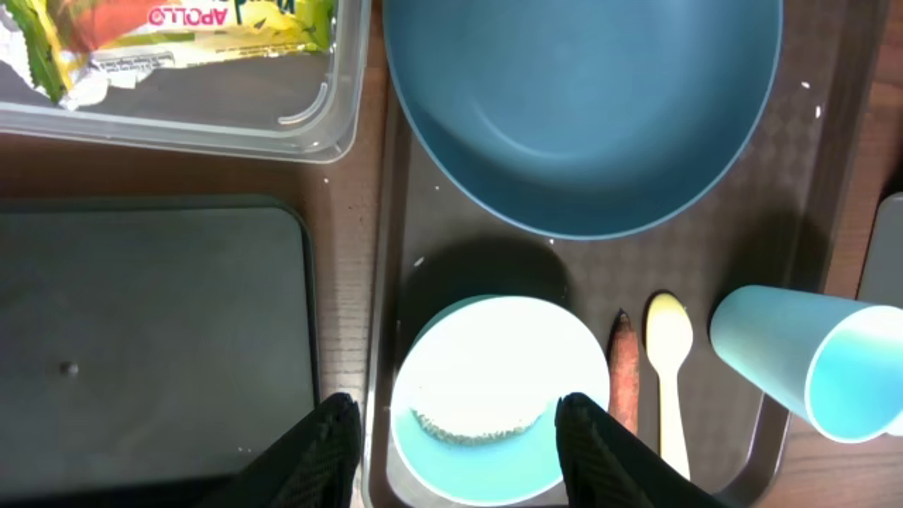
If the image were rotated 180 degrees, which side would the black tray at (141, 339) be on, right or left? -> right
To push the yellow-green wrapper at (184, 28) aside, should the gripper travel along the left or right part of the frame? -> left
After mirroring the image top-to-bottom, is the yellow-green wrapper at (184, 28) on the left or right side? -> left
